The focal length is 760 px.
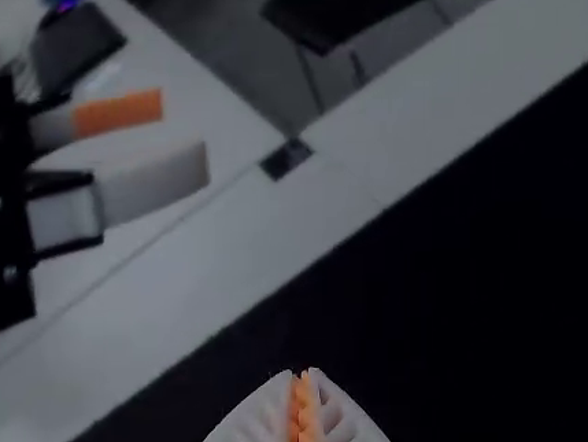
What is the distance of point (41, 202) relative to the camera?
0.221 metres

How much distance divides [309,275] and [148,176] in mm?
366

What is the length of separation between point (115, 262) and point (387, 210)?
30.3 centimetres

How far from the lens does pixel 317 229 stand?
0.636 meters

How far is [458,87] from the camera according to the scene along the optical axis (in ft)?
2.244

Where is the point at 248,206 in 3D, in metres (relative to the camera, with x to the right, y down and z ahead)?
(-0.042, -0.013, 0.706)

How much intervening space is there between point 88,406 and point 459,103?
0.424 metres

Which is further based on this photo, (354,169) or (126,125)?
(354,169)

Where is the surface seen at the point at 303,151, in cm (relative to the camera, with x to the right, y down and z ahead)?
(0.9, -6.6, 72.8)

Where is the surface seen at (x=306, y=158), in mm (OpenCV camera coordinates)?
(12, -59, 716)

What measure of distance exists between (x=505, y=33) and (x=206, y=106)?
1.204 ft

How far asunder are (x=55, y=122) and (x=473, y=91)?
45.6cm

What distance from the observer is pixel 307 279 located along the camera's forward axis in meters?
0.583

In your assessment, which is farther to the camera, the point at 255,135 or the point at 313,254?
the point at 255,135

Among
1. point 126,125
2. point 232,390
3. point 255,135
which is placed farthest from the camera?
point 255,135

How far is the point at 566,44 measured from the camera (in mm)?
657

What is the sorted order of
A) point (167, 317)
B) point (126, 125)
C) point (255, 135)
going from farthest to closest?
point (255, 135), point (167, 317), point (126, 125)

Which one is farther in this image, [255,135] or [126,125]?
[255,135]

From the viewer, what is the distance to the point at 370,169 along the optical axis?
2.159 ft

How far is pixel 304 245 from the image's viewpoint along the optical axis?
0.629 metres

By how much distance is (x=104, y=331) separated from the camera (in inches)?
26.78

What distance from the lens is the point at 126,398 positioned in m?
0.602

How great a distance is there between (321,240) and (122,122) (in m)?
0.324
